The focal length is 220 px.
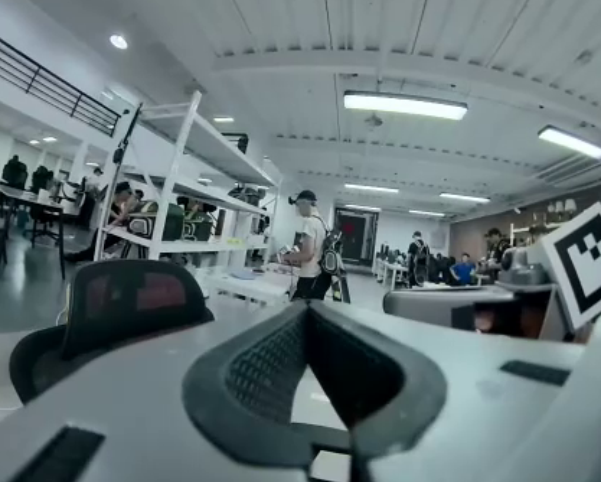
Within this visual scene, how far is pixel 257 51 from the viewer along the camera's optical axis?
1.603 meters

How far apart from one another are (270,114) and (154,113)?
200.1 centimetres

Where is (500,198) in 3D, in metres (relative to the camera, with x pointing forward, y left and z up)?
(4.077, -4.814, 0.787)

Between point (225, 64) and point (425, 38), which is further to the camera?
point (225, 64)

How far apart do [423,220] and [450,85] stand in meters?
4.467

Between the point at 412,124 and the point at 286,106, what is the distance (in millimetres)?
1780

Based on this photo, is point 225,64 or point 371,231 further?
point 371,231

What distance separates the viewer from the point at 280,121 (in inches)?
119.50

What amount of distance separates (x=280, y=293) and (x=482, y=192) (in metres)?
5.103

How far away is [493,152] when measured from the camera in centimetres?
261.7

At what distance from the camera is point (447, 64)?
1279 mm

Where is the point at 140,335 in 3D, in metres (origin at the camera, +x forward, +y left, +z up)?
(0.435, 0.362, -0.233)

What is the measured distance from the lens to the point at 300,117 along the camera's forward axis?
2.818 meters

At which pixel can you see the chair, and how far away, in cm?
[131,302], 41.5 cm

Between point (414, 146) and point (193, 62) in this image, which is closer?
point (193, 62)

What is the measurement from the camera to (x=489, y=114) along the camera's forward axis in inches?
71.88

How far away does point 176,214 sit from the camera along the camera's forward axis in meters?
1.364

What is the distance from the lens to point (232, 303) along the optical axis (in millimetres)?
2853
